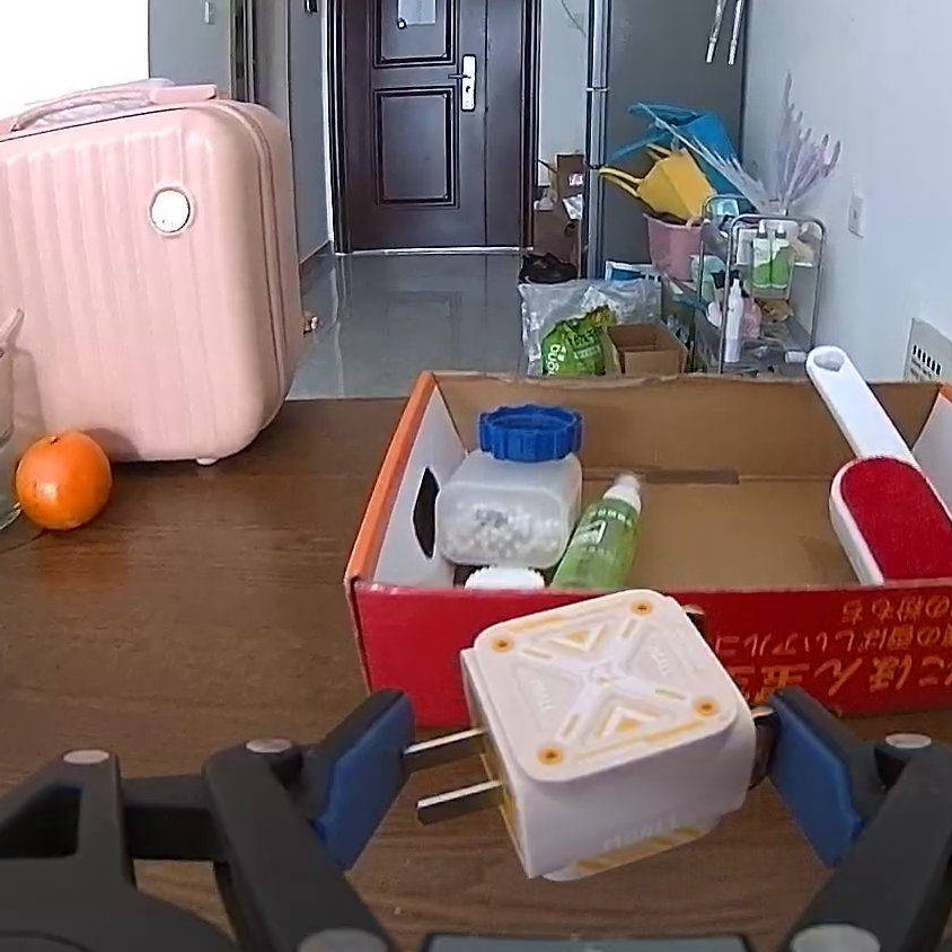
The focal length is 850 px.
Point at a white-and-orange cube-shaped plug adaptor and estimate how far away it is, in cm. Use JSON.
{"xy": [618, 731], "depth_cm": 13.0}
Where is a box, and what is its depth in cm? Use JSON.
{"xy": [738, 461], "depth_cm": 53.0}
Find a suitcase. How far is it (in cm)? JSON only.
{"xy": [135, 217], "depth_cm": 43.6}
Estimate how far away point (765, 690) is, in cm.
32.8
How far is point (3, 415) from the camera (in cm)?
44.6
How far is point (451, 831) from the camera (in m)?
0.284
